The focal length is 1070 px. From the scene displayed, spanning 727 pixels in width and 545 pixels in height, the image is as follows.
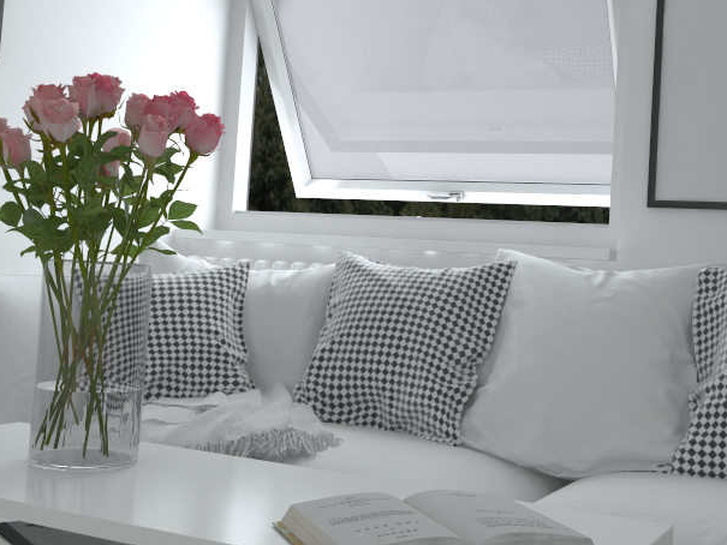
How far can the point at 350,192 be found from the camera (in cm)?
381

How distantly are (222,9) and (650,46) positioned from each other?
1.51 meters

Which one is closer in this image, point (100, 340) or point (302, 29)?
point (100, 340)

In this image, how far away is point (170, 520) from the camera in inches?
53.1

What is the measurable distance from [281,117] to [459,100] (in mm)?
688

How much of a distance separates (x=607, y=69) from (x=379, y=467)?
5.33ft

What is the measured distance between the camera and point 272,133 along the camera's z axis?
339 inches

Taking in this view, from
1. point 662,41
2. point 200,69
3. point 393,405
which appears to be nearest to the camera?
point 393,405

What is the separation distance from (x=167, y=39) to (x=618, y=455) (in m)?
1.97

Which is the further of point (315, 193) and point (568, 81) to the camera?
point (315, 193)

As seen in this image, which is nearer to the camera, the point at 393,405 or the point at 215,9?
the point at 393,405

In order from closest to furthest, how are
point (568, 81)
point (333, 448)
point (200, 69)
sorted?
point (333, 448), point (568, 81), point (200, 69)

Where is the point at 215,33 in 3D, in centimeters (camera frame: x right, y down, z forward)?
(-49, -80, 356)

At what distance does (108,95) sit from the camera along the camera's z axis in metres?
1.59

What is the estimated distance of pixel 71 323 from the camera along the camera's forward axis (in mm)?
1601

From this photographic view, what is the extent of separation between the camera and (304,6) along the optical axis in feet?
11.7

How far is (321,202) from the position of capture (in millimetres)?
8381

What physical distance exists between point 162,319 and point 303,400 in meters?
0.39

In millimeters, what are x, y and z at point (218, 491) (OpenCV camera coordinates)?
(-202, 305, 1524)

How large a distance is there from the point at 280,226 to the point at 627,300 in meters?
1.45

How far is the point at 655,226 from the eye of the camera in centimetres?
278

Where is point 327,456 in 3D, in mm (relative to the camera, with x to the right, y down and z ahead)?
(-71, 369, 2171)

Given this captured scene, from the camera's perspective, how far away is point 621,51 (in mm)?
2963
